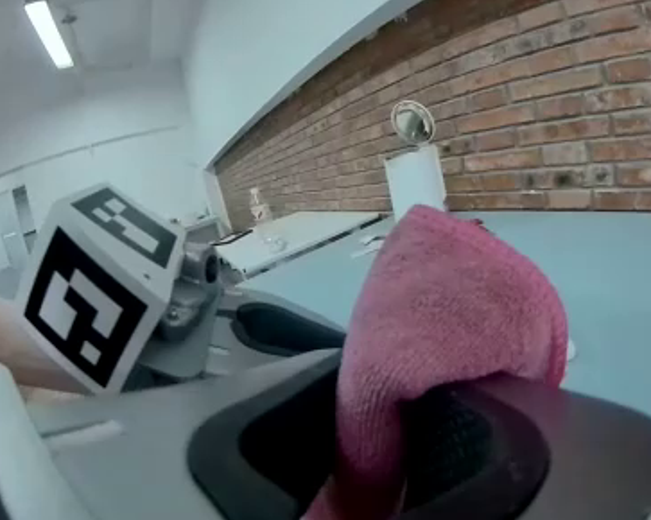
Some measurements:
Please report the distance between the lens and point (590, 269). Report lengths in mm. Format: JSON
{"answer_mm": 291}
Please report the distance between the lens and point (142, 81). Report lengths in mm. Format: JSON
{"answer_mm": 2934}
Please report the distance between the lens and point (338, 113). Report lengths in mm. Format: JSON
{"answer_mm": 1089}
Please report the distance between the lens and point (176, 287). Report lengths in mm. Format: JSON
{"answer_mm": 146}
